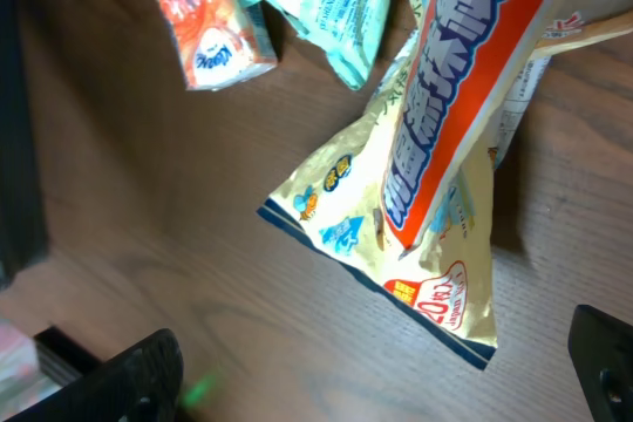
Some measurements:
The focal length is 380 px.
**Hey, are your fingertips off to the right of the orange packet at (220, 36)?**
yep

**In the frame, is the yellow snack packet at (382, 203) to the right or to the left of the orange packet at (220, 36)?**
right

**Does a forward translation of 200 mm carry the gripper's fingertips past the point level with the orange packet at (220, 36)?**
yep

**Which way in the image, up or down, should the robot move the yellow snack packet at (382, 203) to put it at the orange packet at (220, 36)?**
up

